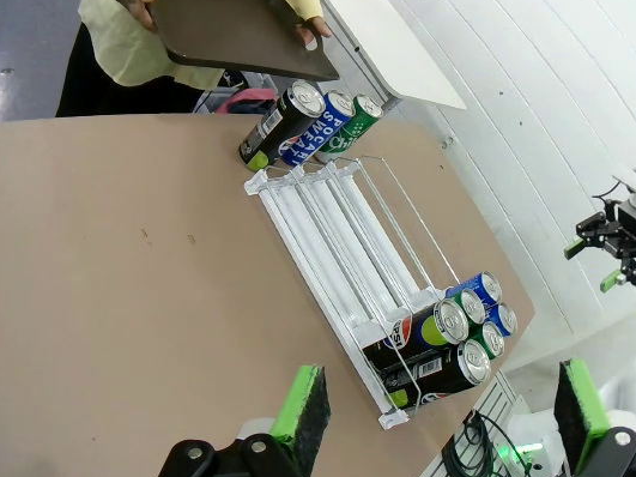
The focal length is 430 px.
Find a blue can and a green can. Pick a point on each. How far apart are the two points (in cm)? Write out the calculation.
Blue can: at (339, 109), depth ≈ 58.8 cm
Green can: at (369, 112), depth ≈ 64.7 cm
Gap in the image plane ≈ 4.3 cm
Depth gap = 64.7 - 58.8 = 5.9 cm
Total distance = sqrt(gap in the image plane^2 + depth gap^2) = sqrt(4.3^2 + 5.9^2) = 7.3 cm
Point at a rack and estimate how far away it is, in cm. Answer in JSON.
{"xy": [323, 209], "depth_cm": 65.6}
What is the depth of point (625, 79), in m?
1.575
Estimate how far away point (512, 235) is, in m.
2.028
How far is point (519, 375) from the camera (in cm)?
213.3
